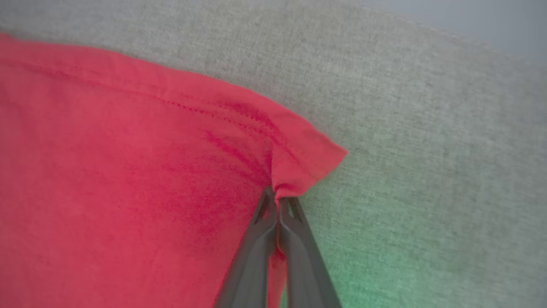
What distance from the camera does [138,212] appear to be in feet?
0.341

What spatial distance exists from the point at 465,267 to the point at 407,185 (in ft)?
0.162

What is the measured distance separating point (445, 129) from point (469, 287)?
79 millimetres

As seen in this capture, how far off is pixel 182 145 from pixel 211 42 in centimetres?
5.7

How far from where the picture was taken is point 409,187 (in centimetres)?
10.3

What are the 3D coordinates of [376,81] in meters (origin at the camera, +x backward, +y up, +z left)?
(-0.110, 0.037, -0.054)

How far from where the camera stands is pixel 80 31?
4.51 inches

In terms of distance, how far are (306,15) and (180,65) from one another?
0.074 m

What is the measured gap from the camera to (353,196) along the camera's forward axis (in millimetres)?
103

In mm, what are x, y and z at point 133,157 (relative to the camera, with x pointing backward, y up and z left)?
(-114, -2, 76)

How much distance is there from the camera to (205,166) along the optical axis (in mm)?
107

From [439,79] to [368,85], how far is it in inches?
1.53

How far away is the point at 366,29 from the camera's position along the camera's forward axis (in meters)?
0.113

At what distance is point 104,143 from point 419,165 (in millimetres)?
165

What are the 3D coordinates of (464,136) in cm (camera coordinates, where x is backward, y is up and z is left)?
(-10.6, 0.8, -9.8)

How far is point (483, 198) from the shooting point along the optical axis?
0.103 meters

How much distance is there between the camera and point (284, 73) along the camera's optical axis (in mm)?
111

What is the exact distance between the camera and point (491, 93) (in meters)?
0.108
